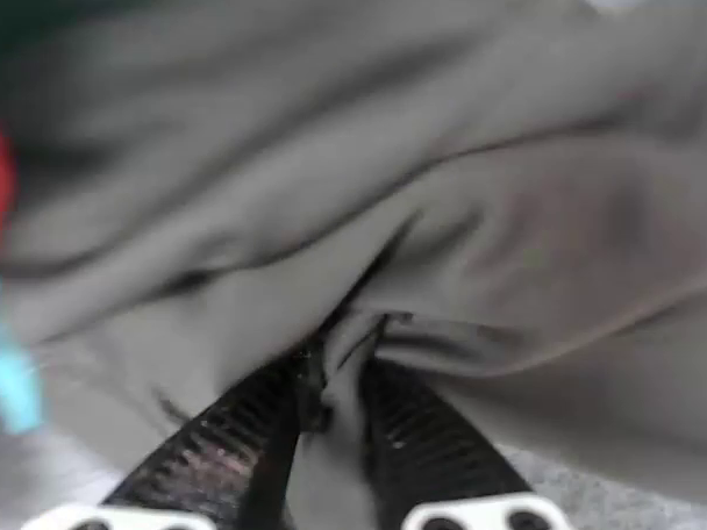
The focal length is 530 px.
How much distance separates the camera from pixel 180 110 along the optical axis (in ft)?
0.358

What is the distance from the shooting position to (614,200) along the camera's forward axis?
0.376 ft

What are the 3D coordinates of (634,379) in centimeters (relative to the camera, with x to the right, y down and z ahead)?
(6.8, 2.8, 13.0)

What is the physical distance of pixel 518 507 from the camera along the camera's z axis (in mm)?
76

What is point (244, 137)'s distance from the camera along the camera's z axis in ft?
0.359

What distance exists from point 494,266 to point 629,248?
0.029m

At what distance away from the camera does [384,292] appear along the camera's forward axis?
0.401ft

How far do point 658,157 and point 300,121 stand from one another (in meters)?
0.074

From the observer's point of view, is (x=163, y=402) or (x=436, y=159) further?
(x=163, y=402)

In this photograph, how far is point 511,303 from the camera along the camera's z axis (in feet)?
0.400

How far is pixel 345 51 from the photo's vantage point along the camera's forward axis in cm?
10.3

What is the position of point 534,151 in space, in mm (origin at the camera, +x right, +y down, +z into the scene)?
(38, -24, 111)

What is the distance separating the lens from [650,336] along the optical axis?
127 mm

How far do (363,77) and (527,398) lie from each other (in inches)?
3.32

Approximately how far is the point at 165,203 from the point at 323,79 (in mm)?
43

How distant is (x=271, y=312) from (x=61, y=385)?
62mm

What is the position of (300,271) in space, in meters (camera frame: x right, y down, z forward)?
(-0.012, 0.001, 0.120)

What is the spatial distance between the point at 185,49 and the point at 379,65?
0.038 meters

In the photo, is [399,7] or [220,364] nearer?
[399,7]

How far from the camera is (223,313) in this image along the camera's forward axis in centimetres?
12.3
